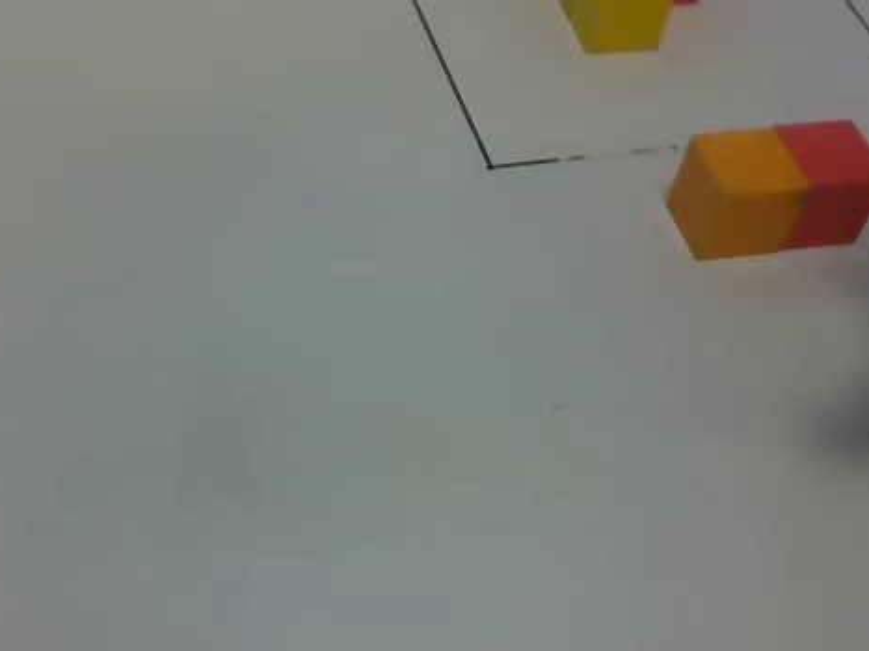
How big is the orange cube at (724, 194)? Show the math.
Real size ≈ 6.1 cm
Edge pixels: (668, 199), (809, 187)
Size in pixels = √((809 − 668)² + (199 − 187)²) = 142 px
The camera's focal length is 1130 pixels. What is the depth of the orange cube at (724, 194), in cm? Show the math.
Distance = focal length × real size / size in pixels = 1130 × 6.1 / 142 = 48.5 cm
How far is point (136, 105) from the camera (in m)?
0.554
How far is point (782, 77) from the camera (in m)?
0.587
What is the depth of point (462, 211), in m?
0.519
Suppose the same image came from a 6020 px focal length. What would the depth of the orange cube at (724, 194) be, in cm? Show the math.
Distance = focal length × real size / size in pixels = 6020 × 6.1 / 142 = 258.6 cm
